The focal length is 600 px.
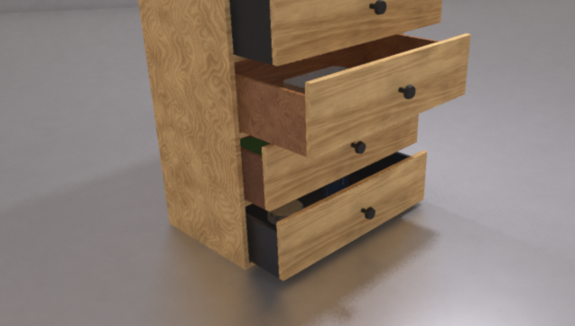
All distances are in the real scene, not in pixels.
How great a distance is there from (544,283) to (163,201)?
921 mm

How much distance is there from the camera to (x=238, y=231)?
3.999ft

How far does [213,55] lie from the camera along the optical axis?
109.5cm

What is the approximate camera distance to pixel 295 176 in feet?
3.83

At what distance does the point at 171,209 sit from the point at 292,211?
28.7cm

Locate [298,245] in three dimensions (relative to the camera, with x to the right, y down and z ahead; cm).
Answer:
(2.1, 16.3, 118.4)

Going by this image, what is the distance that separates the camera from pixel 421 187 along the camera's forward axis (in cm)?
144.9

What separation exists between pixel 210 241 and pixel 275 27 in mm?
541

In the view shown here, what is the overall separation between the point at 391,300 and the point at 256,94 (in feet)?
1.52

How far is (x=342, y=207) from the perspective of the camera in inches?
49.22

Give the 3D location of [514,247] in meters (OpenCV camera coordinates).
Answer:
(0.495, 0.185, 1.282)

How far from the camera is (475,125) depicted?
1.96 meters

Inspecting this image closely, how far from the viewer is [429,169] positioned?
5.460ft

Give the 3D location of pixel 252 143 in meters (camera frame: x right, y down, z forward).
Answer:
(-0.079, -0.044, 1.353)

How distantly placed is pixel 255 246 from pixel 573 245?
69.6cm

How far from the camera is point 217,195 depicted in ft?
4.05

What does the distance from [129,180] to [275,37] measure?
0.84 metres

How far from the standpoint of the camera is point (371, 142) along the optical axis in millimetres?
1309
